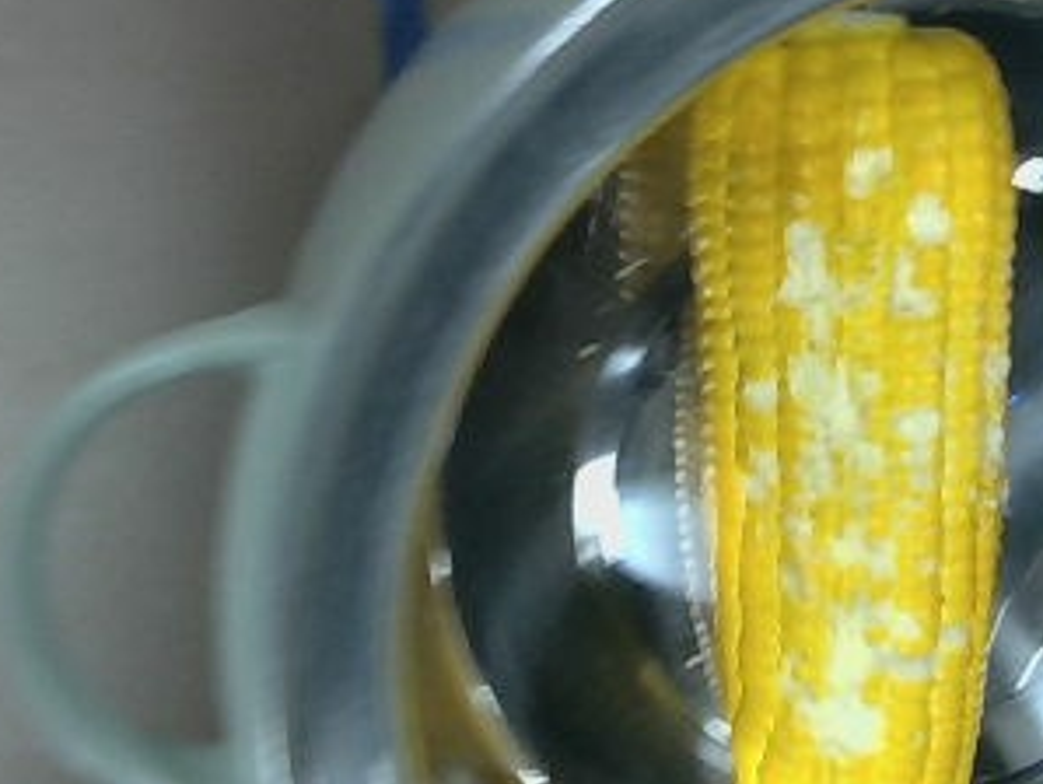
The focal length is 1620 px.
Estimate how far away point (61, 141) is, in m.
0.348
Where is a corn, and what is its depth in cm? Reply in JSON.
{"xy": [855, 145], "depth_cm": 26.6}
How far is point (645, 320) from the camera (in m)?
0.307
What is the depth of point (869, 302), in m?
0.272
